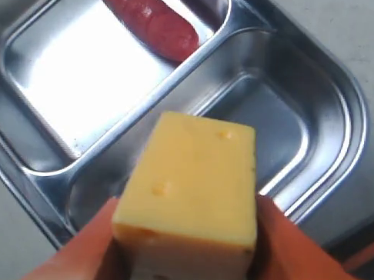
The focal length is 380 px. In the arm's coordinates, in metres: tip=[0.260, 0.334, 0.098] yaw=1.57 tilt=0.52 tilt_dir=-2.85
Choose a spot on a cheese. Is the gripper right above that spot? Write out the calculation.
Cheese: at (193, 176)
Where the gripper would land: (190, 222)
Error right in the picture ~ 0.004 m
Error up in the picture ~ 0.014 m
Picture right, in the arm's axes = (cos(yaw), sin(yaw)) = (cos(1.57), sin(1.57)) = (0.001, 1.000)
Picture up, in the arm's axes = (-sin(yaw), cos(yaw)) = (-1.000, 0.001)
Move = error right * picture right + error up * picture up = 0.004 * (0.001, 1.000) + 0.014 * (-1.000, 0.001) = (-0.014, 0.004) m
Goal = tip + move = (0.260, 0.334) + (-0.014, 0.004) = (0.246, 0.338) m
Distance to move = sqrt((-0.014)**2 + 0.004**2) = 0.015 m
Lined up (within 0.02 m)? 0.015 < 0.02, so yes
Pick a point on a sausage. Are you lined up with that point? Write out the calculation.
Sausage: at (143, 7)
Where the gripper would land: (190, 222)
Error right in the picture ~ -0.041 m
Error up in the picture ~ 0.111 m
Picture right, in the arm's axes = (cos(yaw), sin(yaw)) = (cos(1.57), sin(1.57)) = (0.001, 1.000)
Picture up, in the arm's axes = (-sin(yaw), cos(yaw)) = (-1.000, 0.001)
Move = error right * picture right + error up * picture up = -0.041 * (0.001, 1.000) + 0.111 * (-1.000, 0.001) = (-0.111, -0.041) m
Goal = tip + move = (0.260, 0.334) + (-0.111, -0.041) = (0.149, 0.293) m
Distance to move = sqrt((-0.111)**2 + (-0.041)**2) = 0.118 m
Lined up (within 0.02 m)? 0.118 >= 0.02, so no
